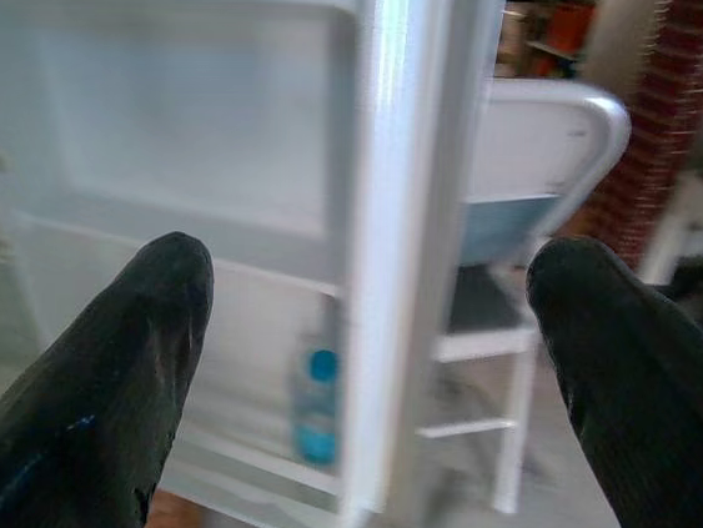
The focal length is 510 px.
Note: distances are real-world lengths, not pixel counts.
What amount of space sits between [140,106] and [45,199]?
0.14 metres

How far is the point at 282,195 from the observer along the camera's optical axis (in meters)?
0.41

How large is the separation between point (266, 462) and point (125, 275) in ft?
1.58

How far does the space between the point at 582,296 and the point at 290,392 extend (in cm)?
49.1

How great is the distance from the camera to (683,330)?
0.07m

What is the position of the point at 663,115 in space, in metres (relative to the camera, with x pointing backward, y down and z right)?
(-1.223, -0.359, 0.752)

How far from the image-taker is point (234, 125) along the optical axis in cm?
39.7

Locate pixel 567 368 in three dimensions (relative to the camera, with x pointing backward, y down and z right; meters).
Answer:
(-0.091, 0.018, 0.038)

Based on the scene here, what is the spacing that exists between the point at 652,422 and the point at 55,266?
539mm

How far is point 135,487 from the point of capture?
71 millimetres

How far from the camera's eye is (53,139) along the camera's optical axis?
453mm

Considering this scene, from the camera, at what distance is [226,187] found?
16.79 inches

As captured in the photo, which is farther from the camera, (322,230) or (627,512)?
(322,230)

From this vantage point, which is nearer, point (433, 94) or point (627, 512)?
point (627, 512)

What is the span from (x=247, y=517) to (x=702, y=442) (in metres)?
0.57

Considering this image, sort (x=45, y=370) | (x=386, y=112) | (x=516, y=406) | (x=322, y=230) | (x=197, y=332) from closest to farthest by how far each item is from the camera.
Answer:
(x=45, y=370) → (x=197, y=332) → (x=386, y=112) → (x=322, y=230) → (x=516, y=406)

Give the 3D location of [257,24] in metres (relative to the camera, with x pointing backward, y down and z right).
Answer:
(-0.350, -0.170, -0.067)

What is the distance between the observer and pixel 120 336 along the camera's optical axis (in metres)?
0.07

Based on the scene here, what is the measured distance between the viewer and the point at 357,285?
1.144 feet

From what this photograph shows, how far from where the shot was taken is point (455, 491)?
3.057 ft

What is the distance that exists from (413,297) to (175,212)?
0.729 feet

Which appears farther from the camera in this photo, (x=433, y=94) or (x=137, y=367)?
(x=433, y=94)

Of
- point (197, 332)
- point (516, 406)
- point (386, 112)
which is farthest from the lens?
point (516, 406)
